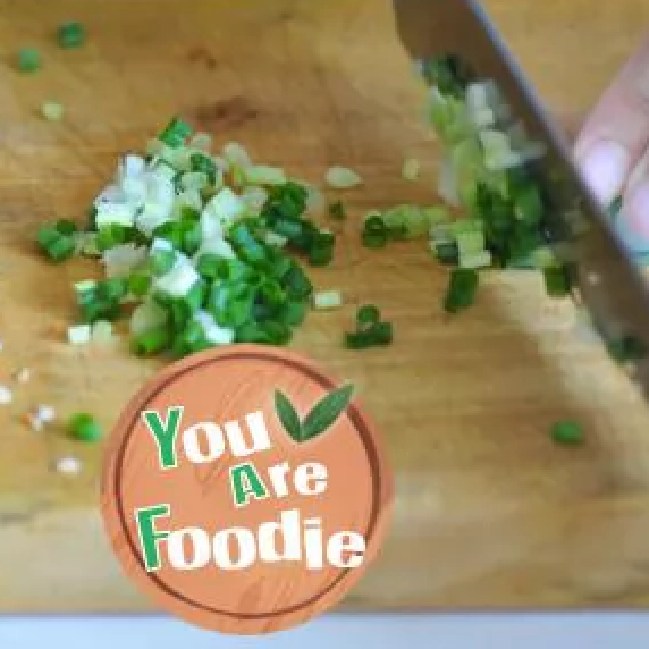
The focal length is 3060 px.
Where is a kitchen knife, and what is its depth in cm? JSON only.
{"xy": [559, 178], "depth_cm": 63.1}
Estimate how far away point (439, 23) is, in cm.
68.8
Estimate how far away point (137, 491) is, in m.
0.613
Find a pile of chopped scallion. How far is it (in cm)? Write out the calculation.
Pixel: (196, 248)
Endpoints: (41, 248), (334, 246)
Apparent span = √((334 − 41)² + (248 − 246)²) = 293 px
True span ≈ 6.3 cm
Depth = focal length × true span / apparent span = 3060 × 6.3 / 293 = 65.8 cm
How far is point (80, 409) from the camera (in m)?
0.626
